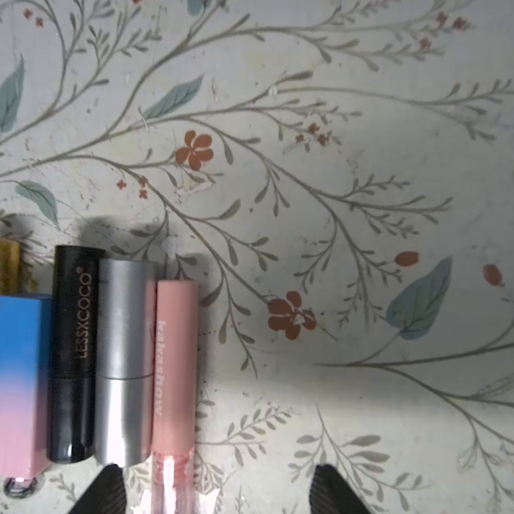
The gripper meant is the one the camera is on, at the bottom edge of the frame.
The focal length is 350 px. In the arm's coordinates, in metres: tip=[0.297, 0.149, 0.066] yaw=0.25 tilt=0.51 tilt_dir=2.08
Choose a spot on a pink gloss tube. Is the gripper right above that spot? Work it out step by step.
Pink gloss tube: pixel (175, 390)
Where the gripper would land: (242, 416)
Error right in the picture ≈ -0.025 m
Error up in the picture ≈ 0.012 m
Picture right, in the arm's axes = (cos(yaw), sin(yaw)) = (cos(0.25), sin(0.25)) = (0.969, 0.247)
Picture up, in the arm's axes = (-sin(yaw), cos(yaw)) = (-0.247, 0.969)
Move = error right × picture right + error up × picture up = -0.025 × (0.969, 0.247) + 0.012 × (-0.247, 0.969) = (-0.027, 0.005) m
Target = tip + move = (0.297, 0.149) + (-0.027, 0.005) = (0.270, 0.154) m
Length of the move = √((-0.027)² + 0.005²) = 0.027 m
Lined up (within 0.02 m)? 0.027 ≥ 0.02, so no
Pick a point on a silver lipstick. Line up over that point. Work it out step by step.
Silver lipstick: pixel (125, 359)
Where the gripper would land: (242, 416)
Error right in the picture ≈ -0.043 m
Error up in the picture ≈ 0.024 m
Picture right, in the arm's axes = (cos(yaw), sin(yaw)) = (cos(0.25), sin(0.25)) = (0.969, 0.247)
Picture up, in the arm's axes = (-sin(yaw), cos(yaw)) = (-0.247, 0.969)
Move = error right × picture right + error up × picture up = -0.043 × (0.969, 0.247) + 0.024 × (-0.247, 0.969) = (-0.048, 0.013) m
Target = tip + move = (0.297, 0.149) + (-0.048, 0.013) = (0.249, 0.162) m
Length of the move = √((-0.048)² + 0.013²) = 0.050 m
Lined up already (within 0.02 m)? 0.050 ≥ 0.02, so no
